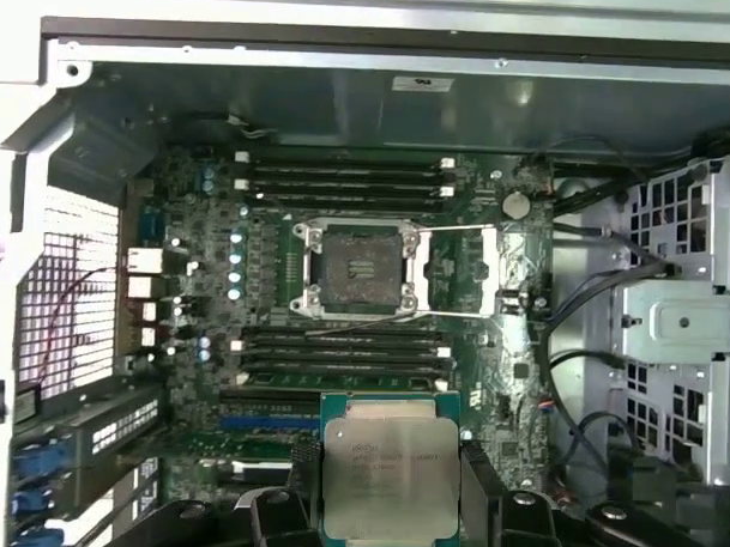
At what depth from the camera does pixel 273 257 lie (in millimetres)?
348

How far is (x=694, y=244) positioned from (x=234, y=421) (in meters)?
0.33

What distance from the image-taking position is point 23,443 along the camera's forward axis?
22.4 cm

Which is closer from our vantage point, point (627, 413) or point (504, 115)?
point (504, 115)

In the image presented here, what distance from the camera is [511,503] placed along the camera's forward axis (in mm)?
111

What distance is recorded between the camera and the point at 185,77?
0.743ft

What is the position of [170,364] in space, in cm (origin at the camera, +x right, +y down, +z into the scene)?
(-14.3, 6.7, 34.8)

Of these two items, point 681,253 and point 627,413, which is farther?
point 627,413

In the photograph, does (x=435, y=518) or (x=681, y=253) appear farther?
(x=681, y=253)

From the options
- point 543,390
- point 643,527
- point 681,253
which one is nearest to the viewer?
point 643,527

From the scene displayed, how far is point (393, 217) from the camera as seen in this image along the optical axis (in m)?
0.35

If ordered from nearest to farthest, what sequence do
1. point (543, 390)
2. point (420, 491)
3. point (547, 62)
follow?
point (420, 491), point (547, 62), point (543, 390)

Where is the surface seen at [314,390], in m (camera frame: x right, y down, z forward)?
(-0.037, 0.087, 0.351)

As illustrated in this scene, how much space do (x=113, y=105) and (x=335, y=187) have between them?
0.15 m

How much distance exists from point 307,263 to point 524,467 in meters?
0.22

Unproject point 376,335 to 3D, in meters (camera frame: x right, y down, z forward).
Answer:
(0.009, 0.046, 0.350)

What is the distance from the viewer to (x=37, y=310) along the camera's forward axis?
23.5 cm

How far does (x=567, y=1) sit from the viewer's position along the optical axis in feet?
0.67

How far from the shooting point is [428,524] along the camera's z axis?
15.0cm

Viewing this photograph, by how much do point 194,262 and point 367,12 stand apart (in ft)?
0.70

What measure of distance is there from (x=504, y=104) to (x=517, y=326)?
0.17 m

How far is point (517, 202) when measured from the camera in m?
0.35

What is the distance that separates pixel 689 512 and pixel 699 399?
6.5 centimetres
